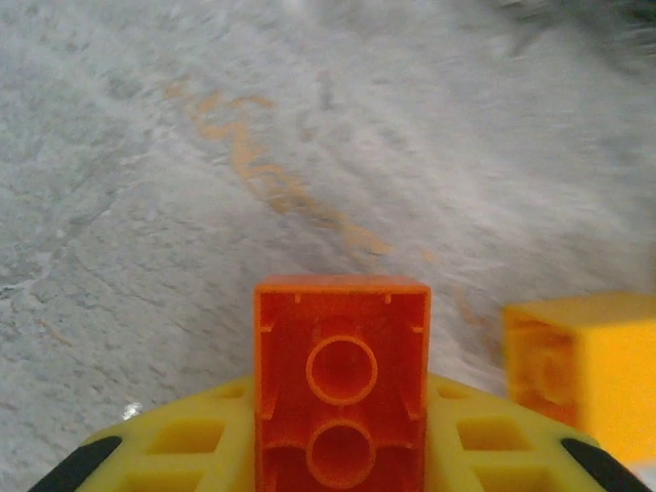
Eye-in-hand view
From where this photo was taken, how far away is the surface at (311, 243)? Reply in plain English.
Measured from the camera, the surface at (311, 243) is 10.8 cm away.
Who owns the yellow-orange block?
I can't tell who owns it from the photo.
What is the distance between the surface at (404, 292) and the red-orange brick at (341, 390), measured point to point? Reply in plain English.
Measured in 3D, the distance from the surface at (404, 292) to the red-orange brick at (341, 390) is 2.1 cm.
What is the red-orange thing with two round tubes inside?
It's a plastic toy building brick, seen from its hollow underside.
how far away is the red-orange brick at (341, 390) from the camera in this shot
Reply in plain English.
Seen from the camera, the red-orange brick at (341, 390) lies at a depth of 7.3 cm.
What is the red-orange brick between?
The yellow gripper fingers
